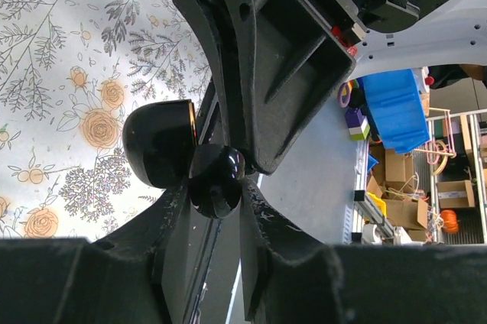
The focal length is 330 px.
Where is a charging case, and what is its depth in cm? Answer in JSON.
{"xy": [160, 143], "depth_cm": 12.5}
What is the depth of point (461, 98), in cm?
390.7
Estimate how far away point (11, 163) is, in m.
0.270
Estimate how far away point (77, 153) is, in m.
0.314
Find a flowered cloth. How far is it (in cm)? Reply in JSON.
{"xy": [8, 72], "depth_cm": 27.7}
